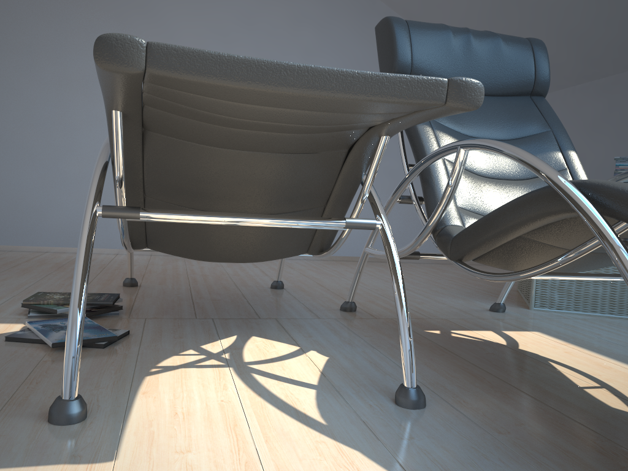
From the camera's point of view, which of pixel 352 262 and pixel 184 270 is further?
pixel 352 262

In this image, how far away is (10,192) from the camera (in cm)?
399

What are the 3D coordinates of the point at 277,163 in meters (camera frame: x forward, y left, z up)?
(1.46, 0.10, 0.19)

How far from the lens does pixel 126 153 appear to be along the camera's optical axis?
1410mm

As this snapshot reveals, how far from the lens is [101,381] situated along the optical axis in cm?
134

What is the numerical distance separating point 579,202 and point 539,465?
0.51 meters

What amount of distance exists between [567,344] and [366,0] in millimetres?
3522

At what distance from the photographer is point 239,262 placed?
6.06ft

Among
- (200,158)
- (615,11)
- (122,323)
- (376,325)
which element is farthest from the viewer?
(615,11)

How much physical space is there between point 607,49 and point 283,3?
7.96 feet

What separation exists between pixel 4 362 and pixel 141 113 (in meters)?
0.78

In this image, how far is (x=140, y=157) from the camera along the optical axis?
56.7 inches

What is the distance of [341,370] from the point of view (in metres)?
1.54

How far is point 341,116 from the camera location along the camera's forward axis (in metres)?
1.02

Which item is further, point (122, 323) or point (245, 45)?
point (245, 45)

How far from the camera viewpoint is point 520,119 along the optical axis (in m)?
2.18

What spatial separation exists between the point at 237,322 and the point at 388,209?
715 millimetres

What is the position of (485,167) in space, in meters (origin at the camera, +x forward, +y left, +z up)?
(1.99, -0.63, 0.25)

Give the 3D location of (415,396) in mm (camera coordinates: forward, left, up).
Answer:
(1281, -239, -379)

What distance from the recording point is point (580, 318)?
101 inches

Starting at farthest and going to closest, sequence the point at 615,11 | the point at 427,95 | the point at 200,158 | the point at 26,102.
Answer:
the point at 26,102
the point at 615,11
the point at 200,158
the point at 427,95

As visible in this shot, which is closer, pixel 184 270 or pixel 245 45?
pixel 184 270

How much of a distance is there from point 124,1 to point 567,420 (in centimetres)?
412
